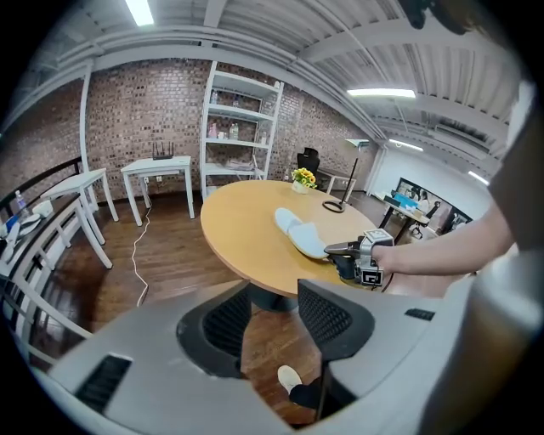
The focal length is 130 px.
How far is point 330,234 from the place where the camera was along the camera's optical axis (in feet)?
1.845

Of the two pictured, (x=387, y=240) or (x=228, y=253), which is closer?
(x=387, y=240)

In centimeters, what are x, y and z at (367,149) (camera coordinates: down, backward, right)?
(-318.4, -492.2, 430.0)

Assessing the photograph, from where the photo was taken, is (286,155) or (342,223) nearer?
(342,223)

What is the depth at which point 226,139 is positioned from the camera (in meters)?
1.542

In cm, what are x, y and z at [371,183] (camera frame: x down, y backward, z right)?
(-176.0, -597.9, 514.0)

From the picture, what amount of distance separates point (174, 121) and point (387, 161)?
8.237 meters

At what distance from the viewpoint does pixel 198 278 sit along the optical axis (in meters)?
0.966

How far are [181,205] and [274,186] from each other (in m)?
1.825

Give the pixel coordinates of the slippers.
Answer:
(299,234)

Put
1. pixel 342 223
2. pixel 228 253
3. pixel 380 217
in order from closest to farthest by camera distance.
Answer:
pixel 228 253 → pixel 342 223 → pixel 380 217

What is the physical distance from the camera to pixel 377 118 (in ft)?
10.728

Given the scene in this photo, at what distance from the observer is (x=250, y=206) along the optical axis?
65.2 centimetres

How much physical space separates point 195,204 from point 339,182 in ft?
16.669

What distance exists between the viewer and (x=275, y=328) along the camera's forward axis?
78.4cm

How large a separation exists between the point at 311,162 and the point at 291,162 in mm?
930

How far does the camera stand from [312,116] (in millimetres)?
2806

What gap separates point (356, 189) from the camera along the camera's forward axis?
19.560 feet
